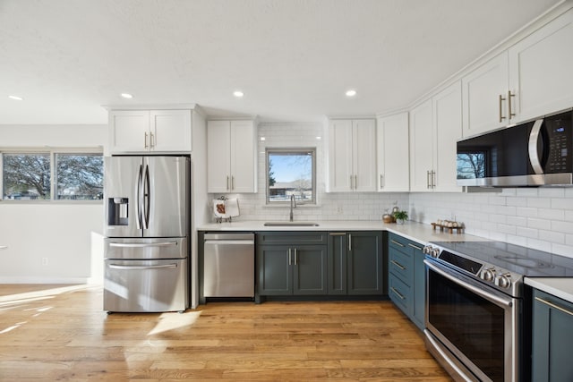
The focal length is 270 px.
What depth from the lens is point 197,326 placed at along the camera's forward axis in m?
2.73

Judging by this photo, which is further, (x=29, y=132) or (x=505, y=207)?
(x=29, y=132)

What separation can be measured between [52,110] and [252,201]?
8.88 ft

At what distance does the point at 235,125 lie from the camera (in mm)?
3605

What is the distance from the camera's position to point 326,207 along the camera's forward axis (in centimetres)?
393

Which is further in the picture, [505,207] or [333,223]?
[333,223]

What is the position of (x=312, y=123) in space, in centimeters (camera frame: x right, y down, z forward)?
(37, -99, 393)

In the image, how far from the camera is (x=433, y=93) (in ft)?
8.92

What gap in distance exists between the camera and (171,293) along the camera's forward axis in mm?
3018

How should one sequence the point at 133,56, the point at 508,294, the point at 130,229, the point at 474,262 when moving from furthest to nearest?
the point at 130,229 > the point at 133,56 > the point at 474,262 > the point at 508,294

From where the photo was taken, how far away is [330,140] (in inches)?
142

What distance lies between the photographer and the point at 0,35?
1.75 m

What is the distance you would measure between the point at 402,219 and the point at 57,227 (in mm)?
4860

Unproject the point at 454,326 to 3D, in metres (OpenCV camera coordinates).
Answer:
(1.16, 0.94, 1.88)

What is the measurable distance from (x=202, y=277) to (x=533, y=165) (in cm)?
315

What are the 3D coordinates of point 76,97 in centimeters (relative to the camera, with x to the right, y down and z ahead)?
(-223, -100, 287)

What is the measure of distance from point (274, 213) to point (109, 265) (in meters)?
2.08

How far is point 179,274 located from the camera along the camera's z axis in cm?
303

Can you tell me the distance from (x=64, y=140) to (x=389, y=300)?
16.6ft

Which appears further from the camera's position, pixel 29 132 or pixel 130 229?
pixel 29 132

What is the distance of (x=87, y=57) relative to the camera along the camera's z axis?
204 cm

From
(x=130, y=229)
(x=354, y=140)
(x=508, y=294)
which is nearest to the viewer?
(x=508, y=294)

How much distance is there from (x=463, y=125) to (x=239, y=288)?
2834 millimetres
